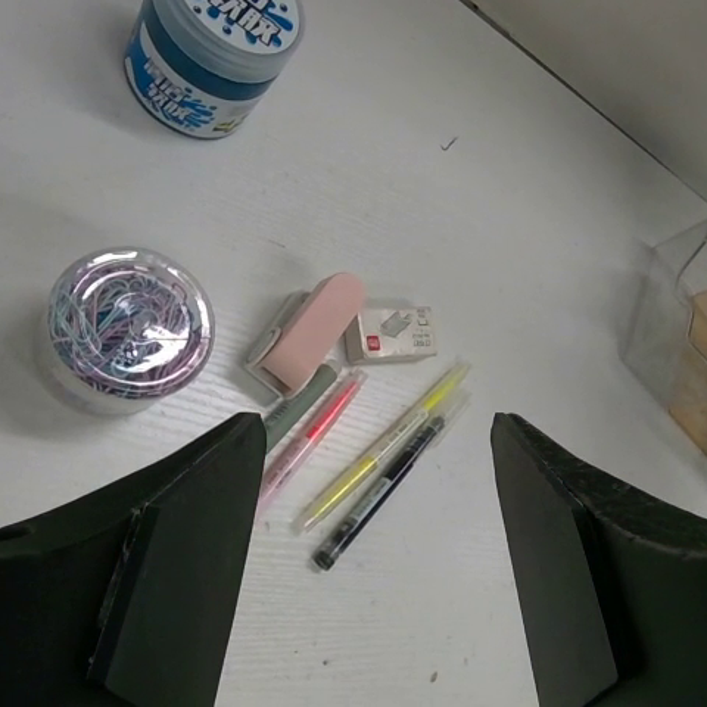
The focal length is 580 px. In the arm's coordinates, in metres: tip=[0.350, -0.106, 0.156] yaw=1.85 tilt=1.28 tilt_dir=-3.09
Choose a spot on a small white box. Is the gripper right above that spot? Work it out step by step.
Small white box: at (383, 335)
Going straight down, the gripper lands at: (196, 478)
Error right in the image ~ 0.092 m
Error up in the image ~ 0.084 m
Image right, in the arm's axes = (cos(yaw), sin(yaw)) = (cos(1.85), sin(1.85)) = (-0.276, 0.961)
Image up, in the arm's axes = (-sin(yaw), cos(yaw)) = (-0.961, -0.276)
Move = error right * image right + error up * image up = 0.092 * (-0.276, 0.961) + 0.084 * (-0.961, -0.276) = (-0.106, 0.065) m
New position = tip + move = (0.350, -0.106) + (-0.106, 0.065) = (0.244, -0.041) m
Distance to move = sqrt((-0.106)**2 + 0.065**2) = 0.124 m
Lined up (within 0.02 m)? 0.124 >= 0.02, so no
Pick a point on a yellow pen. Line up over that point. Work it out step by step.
Yellow pen: at (410, 423)
Going straight down, the gripper lands at: (196, 478)
Error right in the image ~ 0.121 m
Error up in the image ~ 0.039 m
Image right, in the arm's axes = (cos(yaw), sin(yaw)) = (cos(1.85), sin(1.85)) = (-0.276, 0.961)
Image up, in the arm's axes = (-sin(yaw), cos(yaw)) = (-0.961, -0.276)
Move = error right * image right + error up * image up = 0.121 * (-0.276, 0.961) + 0.039 * (-0.961, -0.276) = (-0.071, 0.106) m
New position = tip + move = (0.350, -0.106) + (-0.071, 0.106) = (0.279, 0.000) m
Distance to move = sqrt((-0.071)**2 + 0.106**2) = 0.128 m
Already lined up (within 0.02 m)? 0.128 >= 0.02, so no
